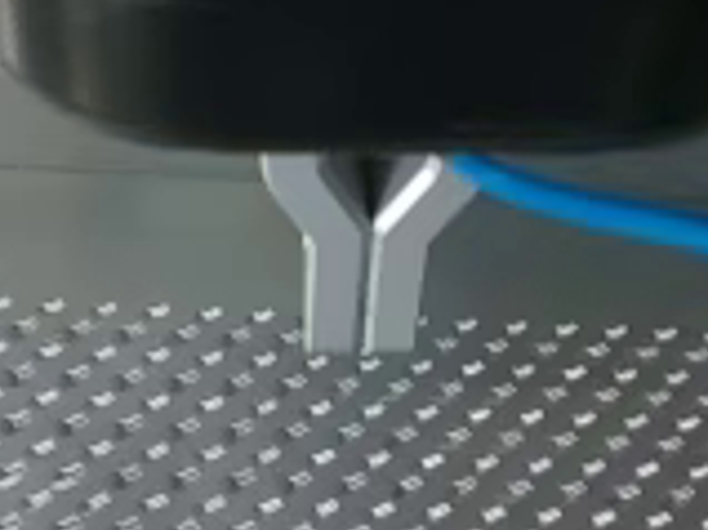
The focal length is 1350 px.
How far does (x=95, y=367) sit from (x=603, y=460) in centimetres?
19.0

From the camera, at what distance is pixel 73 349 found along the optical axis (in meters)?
0.496

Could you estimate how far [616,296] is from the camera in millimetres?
550

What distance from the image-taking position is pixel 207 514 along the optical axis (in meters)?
0.467

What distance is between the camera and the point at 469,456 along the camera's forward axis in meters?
0.497

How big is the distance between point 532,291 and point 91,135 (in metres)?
0.191

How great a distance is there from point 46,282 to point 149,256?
0.136 ft

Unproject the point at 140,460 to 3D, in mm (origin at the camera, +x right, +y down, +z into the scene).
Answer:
(-76, 69, 475)

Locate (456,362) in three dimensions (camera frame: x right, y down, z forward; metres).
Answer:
(0.039, 0.037, 0.520)

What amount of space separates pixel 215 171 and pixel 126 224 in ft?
0.151

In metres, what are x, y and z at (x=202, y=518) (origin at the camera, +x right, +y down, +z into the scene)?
(-0.052, 0.088, 0.465)

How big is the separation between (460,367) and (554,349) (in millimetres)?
39

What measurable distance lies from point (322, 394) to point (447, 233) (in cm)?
9.6

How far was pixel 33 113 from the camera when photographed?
0.559 meters

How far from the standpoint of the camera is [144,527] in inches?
18.13

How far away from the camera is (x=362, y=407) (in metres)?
0.502

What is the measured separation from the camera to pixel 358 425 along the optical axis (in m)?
0.497

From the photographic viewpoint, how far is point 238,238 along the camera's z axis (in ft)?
1.763
